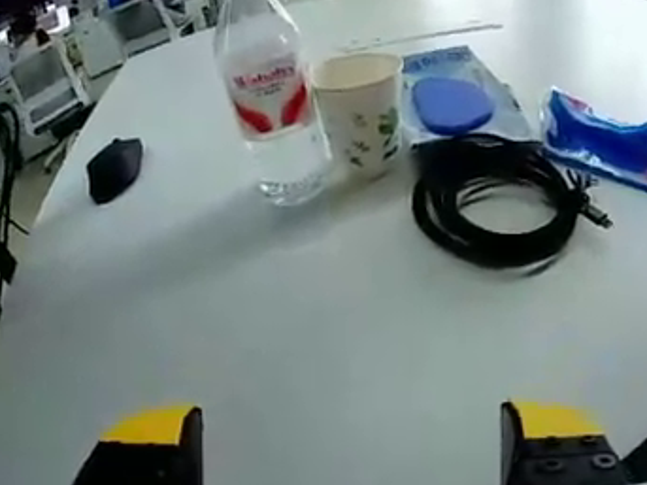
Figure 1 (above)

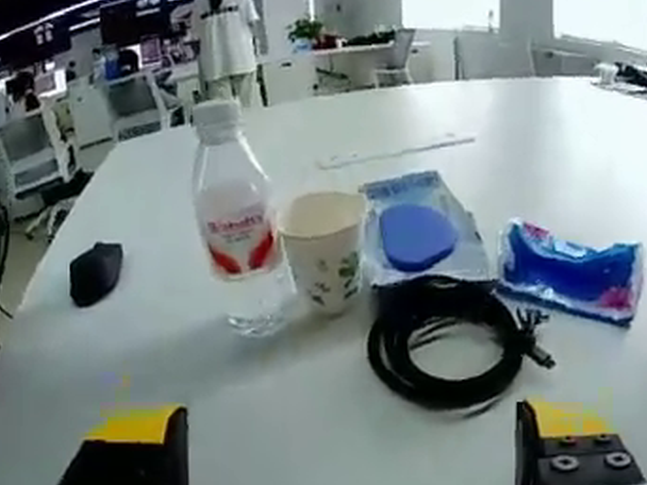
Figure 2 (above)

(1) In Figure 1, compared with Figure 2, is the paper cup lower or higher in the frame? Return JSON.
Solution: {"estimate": "higher"}
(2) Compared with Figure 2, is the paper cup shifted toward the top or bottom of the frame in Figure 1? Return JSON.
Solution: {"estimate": "top"}
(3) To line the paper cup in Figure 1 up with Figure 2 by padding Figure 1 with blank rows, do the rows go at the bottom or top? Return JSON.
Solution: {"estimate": "top"}
